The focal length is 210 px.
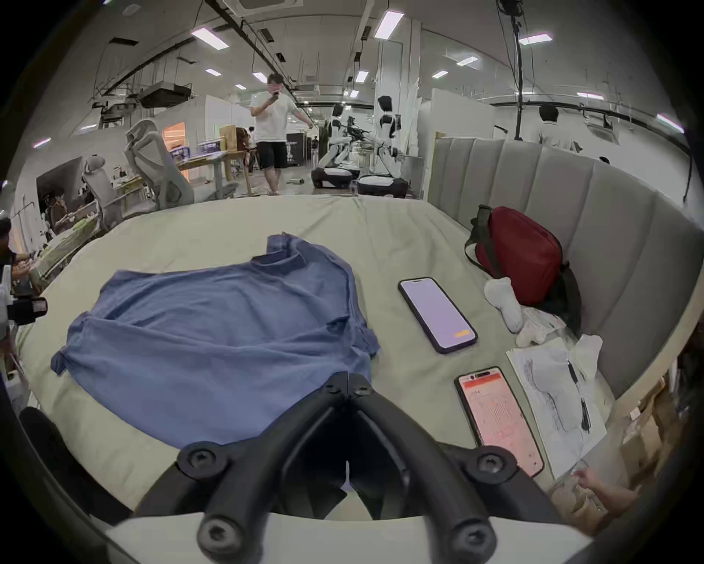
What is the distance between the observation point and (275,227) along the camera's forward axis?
580 mm

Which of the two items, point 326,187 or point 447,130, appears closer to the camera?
point 447,130

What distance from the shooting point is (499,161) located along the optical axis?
0.460 m

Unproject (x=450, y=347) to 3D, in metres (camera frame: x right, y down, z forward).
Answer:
(0.139, 0.092, 0.264)

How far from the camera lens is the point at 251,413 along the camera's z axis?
0.171 m

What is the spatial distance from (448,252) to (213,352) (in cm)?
54.6

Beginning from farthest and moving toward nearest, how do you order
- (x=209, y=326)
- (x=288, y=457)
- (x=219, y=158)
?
1. (x=219, y=158)
2. (x=209, y=326)
3. (x=288, y=457)

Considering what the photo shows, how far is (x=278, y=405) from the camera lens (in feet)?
0.572

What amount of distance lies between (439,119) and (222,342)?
10.501 feet

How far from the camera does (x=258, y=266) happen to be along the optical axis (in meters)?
0.372

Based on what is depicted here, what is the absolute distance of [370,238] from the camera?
21.31 inches

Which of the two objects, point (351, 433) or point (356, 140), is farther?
point (356, 140)

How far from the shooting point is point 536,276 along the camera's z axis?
1.036ft

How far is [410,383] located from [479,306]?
21.6cm

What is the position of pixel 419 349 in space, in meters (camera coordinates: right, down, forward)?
(0.093, 0.093, 0.268)

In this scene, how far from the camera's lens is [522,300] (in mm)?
341

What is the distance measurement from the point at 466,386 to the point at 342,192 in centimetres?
335.9

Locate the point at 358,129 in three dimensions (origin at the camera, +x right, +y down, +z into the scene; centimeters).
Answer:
(8.2, -190.1, 216.1)

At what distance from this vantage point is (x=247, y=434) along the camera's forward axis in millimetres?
148

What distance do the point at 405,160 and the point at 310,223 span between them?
3.167 metres

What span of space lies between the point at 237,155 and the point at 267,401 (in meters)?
2.127

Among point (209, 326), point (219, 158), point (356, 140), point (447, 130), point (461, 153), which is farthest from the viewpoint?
point (356, 140)

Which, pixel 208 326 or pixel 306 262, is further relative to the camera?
pixel 306 262
